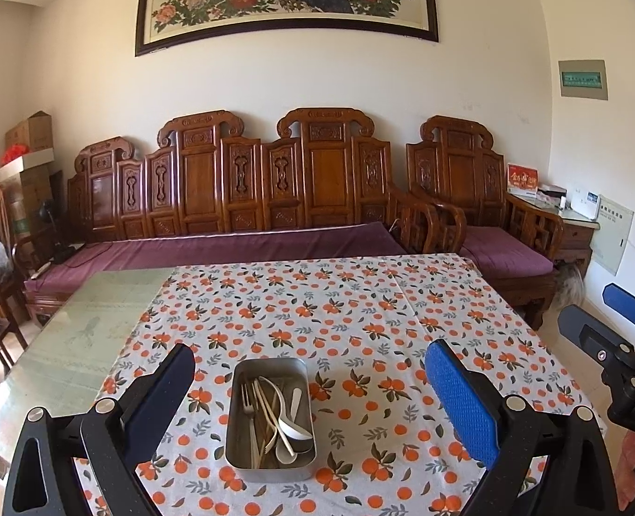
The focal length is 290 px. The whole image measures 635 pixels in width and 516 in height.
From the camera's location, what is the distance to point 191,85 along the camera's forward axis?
4.265 ft

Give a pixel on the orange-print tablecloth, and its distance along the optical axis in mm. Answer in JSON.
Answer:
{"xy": [381, 320], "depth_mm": 647}

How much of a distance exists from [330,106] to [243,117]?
0.481m

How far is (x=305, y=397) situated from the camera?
0.451 meters

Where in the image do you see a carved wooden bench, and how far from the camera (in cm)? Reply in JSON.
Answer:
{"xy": [237, 180], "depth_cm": 146.8}

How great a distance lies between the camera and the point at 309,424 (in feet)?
1.316

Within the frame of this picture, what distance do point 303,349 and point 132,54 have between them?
1.909 metres

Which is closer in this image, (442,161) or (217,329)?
(217,329)

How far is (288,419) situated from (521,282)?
1.198 meters

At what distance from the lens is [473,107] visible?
1.425m

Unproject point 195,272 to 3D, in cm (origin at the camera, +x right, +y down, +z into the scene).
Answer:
(-39.0, 4.5, 86.2)

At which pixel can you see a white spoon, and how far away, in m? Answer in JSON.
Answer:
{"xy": [295, 432], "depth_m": 0.345}

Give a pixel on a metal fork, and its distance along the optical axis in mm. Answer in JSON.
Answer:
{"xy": [248, 406], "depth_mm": 426}

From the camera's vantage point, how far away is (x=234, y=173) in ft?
4.784

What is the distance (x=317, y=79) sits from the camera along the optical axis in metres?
1.352

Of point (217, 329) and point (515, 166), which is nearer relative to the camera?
point (217, 329)

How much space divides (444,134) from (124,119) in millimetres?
1936

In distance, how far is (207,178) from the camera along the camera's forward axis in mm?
1453

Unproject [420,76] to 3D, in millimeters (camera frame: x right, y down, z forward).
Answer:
(603, -1058, 1354)

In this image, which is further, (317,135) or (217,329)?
(317,135)

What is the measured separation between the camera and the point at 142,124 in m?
1.352
